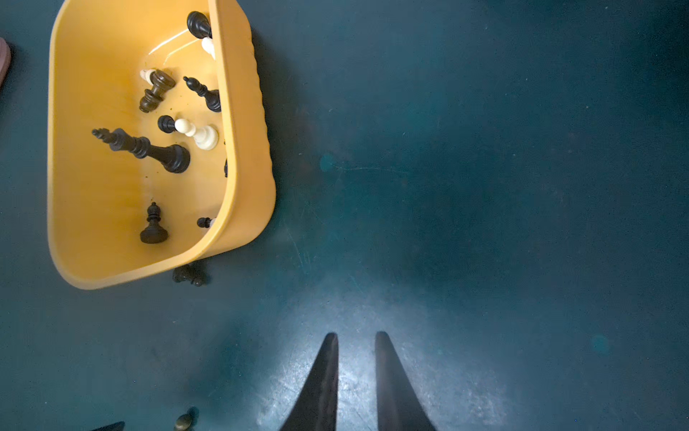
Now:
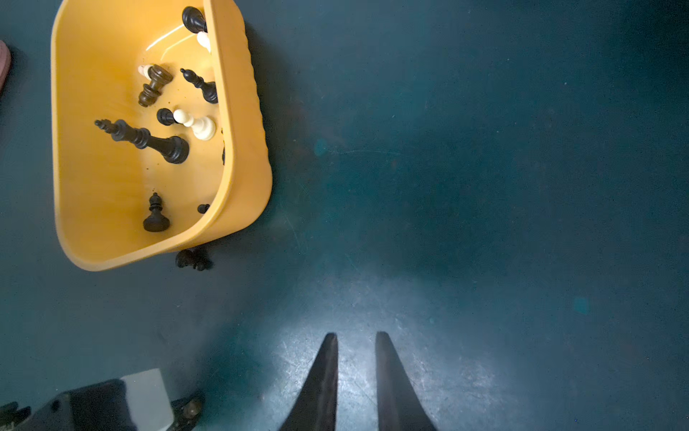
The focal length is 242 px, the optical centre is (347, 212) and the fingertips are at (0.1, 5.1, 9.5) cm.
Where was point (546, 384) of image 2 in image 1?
[562, 426]
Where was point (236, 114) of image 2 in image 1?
[240, 123]
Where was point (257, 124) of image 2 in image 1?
[261, 136]
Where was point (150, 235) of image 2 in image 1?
[147, 248]
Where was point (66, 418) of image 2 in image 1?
out of view
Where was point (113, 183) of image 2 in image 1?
[111, 192]
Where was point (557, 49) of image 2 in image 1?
[578, 70]
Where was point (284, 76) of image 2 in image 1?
[291, 87]
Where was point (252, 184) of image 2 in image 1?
[255, 198]
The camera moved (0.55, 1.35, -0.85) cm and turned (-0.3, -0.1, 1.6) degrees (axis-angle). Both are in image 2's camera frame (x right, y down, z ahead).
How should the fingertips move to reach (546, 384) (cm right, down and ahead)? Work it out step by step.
Same point in image 1: (562, 426)
Lens distortion: small
Without the rotation = (562, 426) rotated by (0.3, 0.1, -1.6) degrees = (568, 418)
Shift in y = 418 − 384 = 34 px
Pixels from centre = 418 − 212 = 206 px
Depth = (focal length × move down − pixels from centre × move ahead) ÷ shift = (242 × 1.35 − 206 × (-0.85)) ÷ 34 = (326.7 − (-175.1)) ÷ 34 = 501.8 ÷ 34 = 14.8 cm
Right of the camera ≈ 12.2 cm
Down from the camera ≈ 9.9 cm
Offset = (right, down, depth) − fingertips = (12.2, 9.9, 14.8) − (0.1, 5.1, 9.5) = (12.1, 4.8, 5.3) cm
If I closed now, would that point be between the fingertips? no
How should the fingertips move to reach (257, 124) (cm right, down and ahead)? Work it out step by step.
Same point in image 1: (261, 136)
Lens distortion: small
Without the rotation = (261, 136) rotated by (0.3, 0.1, -1.6) degrees = (259, 137)
Shift in y = 137 − 124 = 13 px
Pixels from centre = 137 − 212 = -75 px
Depth = (focal length × move down − pixels from centre × move ahead) ÷ shift = (242 × 1.35 − (-75) × (-0.85)) ÷ 13 = (326.7 − 63.75) ÷ 13 = 262.95 ÷ 13 = 20.2 cm
Right of the camera ≈ -7.6 cm
Down from the camera ≈ -6.9 cm
Offset = (right, down, depth) − fingertips = (-7.6, -6.9, 20.2) − (0.1, 5.1, 9.5) = (-7.7, -12.0, 10.7) cm
If I closed now, would that point be between the fingertips? no
